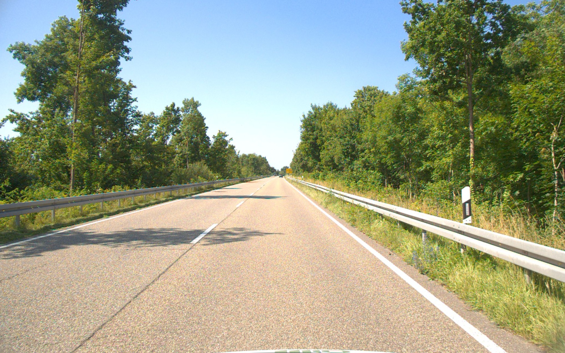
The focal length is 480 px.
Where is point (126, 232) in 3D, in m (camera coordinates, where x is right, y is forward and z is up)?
(-4.14, 12.25, -1.45)

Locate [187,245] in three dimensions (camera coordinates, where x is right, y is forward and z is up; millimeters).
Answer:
(-2122, 10152, -1469)

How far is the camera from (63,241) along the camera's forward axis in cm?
1065

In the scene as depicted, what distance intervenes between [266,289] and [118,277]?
233cm

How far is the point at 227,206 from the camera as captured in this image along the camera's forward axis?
74.3 feet

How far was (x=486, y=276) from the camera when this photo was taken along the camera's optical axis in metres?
6.05

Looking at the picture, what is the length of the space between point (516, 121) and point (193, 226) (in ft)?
32.5

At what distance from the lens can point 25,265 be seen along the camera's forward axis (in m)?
7.87

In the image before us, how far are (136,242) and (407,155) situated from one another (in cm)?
2261

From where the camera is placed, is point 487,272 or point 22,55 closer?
point 487,272

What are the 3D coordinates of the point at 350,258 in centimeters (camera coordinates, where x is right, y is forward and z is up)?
(116, 867, -148)

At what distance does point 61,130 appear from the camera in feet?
113

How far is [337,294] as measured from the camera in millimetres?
6113

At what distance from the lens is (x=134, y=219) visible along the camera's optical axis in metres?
15.9

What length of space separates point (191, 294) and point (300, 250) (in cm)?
384

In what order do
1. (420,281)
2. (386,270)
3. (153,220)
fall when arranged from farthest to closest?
(153,220) > (386,270) > (420,281)

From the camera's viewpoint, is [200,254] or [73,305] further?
[200,254]

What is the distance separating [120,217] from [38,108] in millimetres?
29077

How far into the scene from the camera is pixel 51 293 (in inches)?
239

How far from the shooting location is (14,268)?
25.1ft

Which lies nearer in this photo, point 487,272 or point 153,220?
point 487,272

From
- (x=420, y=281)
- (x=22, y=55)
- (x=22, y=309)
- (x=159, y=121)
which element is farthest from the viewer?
(x=159, y=121)

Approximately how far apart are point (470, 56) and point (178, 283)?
15.9 meters
